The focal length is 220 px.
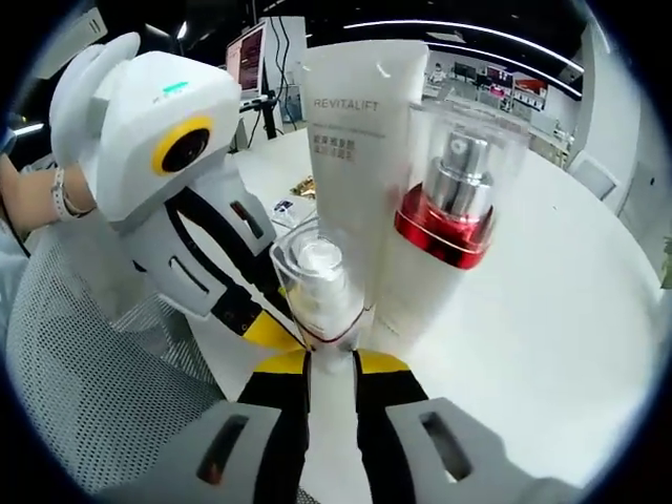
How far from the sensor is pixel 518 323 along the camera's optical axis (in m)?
0.154

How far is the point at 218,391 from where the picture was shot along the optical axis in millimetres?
140

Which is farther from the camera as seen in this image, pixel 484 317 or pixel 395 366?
pixel 484 317

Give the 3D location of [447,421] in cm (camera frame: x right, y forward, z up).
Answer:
(3.3, 4.3, -4.9)

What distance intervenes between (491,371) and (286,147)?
566 millimetres

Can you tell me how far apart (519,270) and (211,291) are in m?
0.305

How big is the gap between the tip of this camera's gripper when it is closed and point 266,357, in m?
0.079

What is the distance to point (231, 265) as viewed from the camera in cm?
23.4

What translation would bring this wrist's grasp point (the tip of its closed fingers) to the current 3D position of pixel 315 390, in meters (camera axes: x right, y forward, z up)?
(-0.025, 0.013, -0.047)

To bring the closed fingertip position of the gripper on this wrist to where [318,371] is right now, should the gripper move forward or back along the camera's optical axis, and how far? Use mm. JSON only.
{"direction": "forward", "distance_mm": 23}

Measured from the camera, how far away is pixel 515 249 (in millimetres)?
222

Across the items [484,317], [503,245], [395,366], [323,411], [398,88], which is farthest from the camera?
[503,245]

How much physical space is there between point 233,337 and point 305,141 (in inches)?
19.56

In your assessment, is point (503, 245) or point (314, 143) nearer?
point (314, 143)

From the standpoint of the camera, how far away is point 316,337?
101 mm

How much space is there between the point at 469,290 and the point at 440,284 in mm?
152

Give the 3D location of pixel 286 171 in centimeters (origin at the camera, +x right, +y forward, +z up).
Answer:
(-8.9, 38.9, 15.0)

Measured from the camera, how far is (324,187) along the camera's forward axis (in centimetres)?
10.5

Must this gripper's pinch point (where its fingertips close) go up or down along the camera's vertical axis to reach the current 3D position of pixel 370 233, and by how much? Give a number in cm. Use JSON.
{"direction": "up", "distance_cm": 6.4}

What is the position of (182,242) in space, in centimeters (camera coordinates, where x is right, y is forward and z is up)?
(-7.9, 9.6, 0.5)

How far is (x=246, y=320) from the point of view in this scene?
0.359 feet

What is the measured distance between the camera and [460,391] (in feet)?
0.414

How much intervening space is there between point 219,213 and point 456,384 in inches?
8.03

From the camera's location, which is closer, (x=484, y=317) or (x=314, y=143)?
(x=314, y=143)

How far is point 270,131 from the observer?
69.0cm

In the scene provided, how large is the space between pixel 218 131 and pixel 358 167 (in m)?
0.060

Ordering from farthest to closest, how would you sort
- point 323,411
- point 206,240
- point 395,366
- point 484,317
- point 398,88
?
point 206,240 → point 484,317 → point 323,411 → point 395,366 → point 398,88
